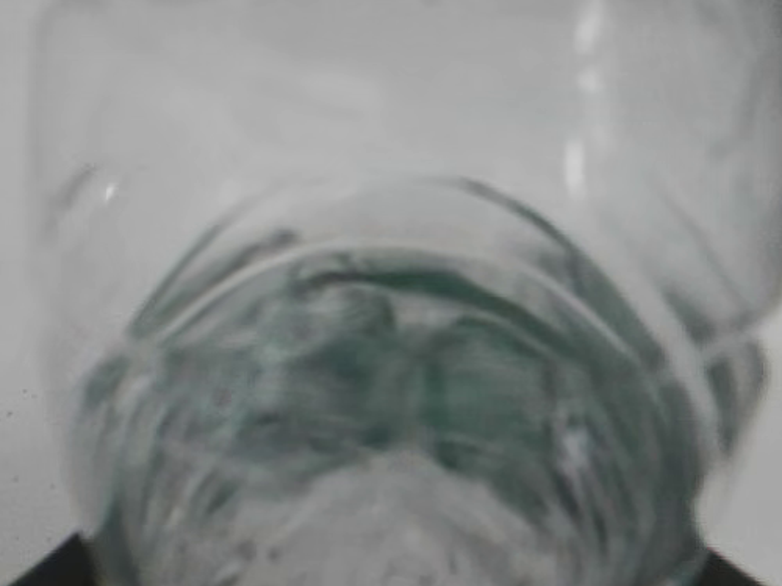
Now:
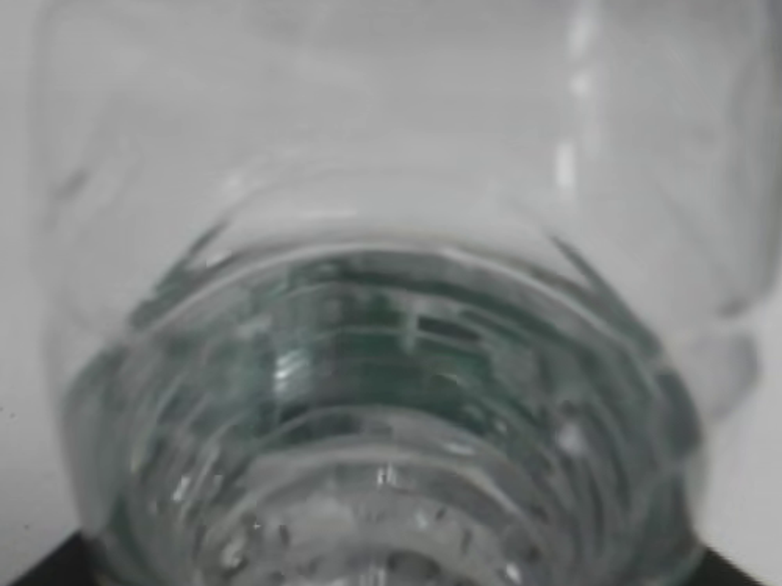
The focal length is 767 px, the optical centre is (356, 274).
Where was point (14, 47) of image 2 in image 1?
[14, 56]
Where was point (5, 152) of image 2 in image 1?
[14, 160]
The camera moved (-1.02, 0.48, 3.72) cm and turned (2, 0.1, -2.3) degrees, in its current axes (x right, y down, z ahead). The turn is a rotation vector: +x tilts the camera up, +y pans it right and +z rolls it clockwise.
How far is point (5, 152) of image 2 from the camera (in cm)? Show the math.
Match in image 1: (14, 160)
Lens distortion: small
With the camera's turn undone = (14, 160) rotated by (-2, -0.1, 2.3) degrees = (18, 174)
Shift in y = 174 - 152 = 22 px
Pixels from centre = 174 - 274 = -100 px
Depth = (focal length * move down - pixels from centre * move ahead) / shift = (767 * 0.48 - (-100) * 3.72) / 22 = (368.16 - (-372)) / 22 = 740.16 / 22 = 33.6 cm
